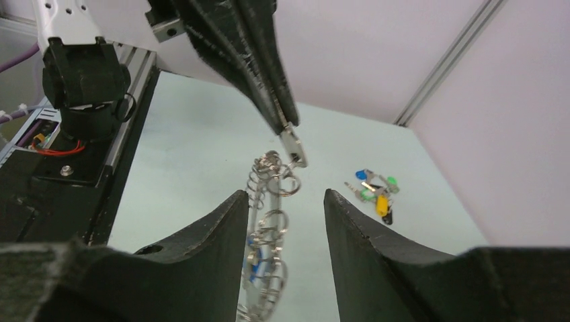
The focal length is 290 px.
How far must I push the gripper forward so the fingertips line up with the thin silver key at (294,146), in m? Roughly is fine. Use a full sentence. In the pointing direction, the distance still to close between the jaws and the thin silver key at (294,146) is 0.03m.
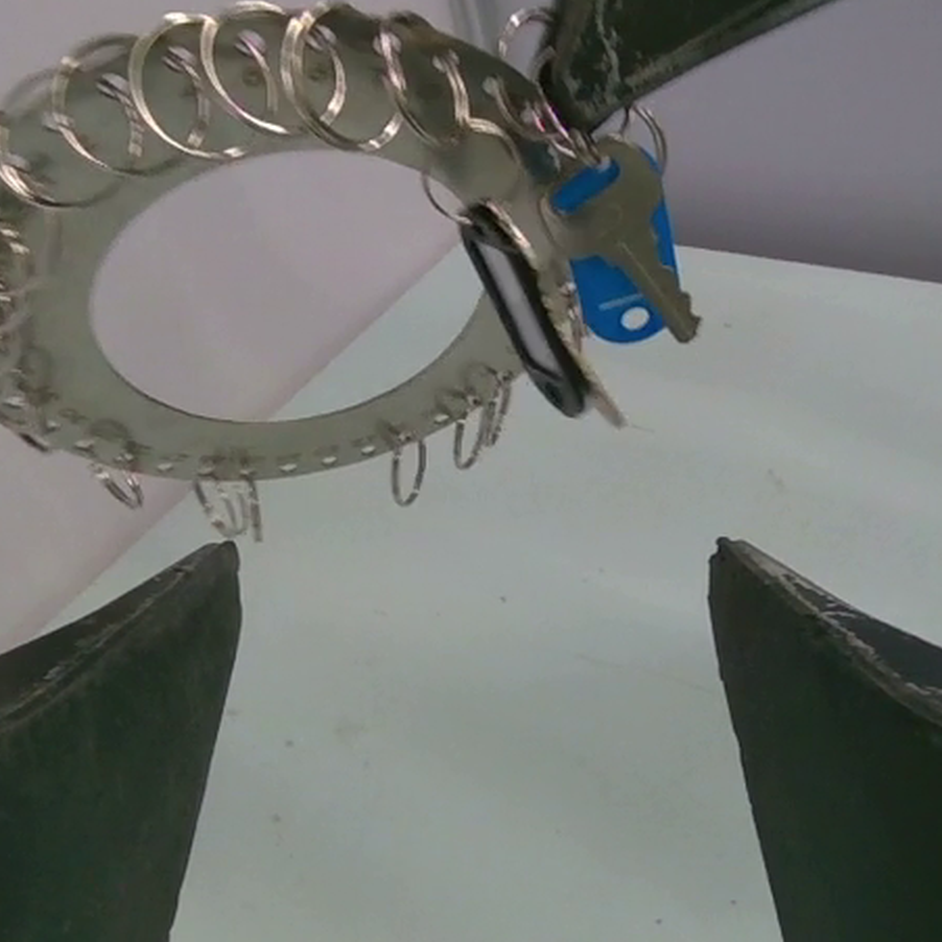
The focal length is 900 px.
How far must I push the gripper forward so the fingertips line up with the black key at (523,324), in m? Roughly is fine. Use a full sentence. In the pointing direction, the distance still to close between the jaws and the black key at (523,324) is 0.06m.
